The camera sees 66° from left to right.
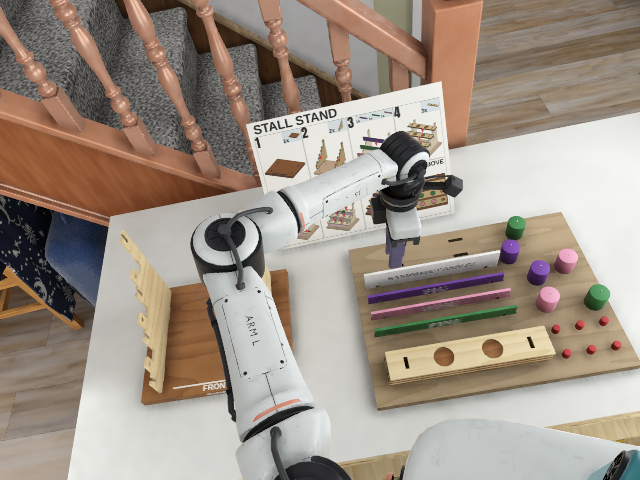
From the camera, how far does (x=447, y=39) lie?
41.09 inches

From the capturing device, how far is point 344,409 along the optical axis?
3.073 feet

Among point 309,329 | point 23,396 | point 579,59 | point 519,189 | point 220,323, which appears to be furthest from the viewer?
point 579,59

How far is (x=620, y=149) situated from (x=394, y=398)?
0.831 meters

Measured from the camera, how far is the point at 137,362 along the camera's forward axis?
3.471 ft

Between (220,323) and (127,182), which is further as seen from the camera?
(127,182)

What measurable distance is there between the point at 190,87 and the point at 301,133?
942mm

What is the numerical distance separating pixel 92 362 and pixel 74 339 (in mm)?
1128

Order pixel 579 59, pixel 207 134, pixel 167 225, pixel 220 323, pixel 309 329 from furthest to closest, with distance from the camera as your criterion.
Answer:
1. pixel 579 59
2. pixel 207 134
3. pixel 167 225
4. pixel 309 329
5. pixel 220 323

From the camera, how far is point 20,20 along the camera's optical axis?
5.112 feet

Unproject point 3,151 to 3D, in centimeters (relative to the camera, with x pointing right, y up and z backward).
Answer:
(-74.8, 20.9, -117.2)

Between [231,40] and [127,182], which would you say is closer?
[127,182]

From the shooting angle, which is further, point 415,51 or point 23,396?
point 23,396

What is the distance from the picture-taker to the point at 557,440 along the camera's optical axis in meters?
0.386

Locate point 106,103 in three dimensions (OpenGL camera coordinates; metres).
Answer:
(-0.682, 0.436, -1.585)

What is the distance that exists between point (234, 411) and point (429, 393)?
50.0 centimetres

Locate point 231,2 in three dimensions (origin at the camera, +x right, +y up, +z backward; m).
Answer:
(-0.346, 0.927, -1.937)

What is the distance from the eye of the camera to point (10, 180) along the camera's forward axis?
124.5 centimetres

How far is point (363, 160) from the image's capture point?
0.696 m

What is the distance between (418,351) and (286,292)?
1.031 feet

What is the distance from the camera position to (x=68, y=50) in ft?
4.618

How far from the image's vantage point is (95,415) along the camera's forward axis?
1.003 m

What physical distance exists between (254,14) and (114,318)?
139.5 centimetres
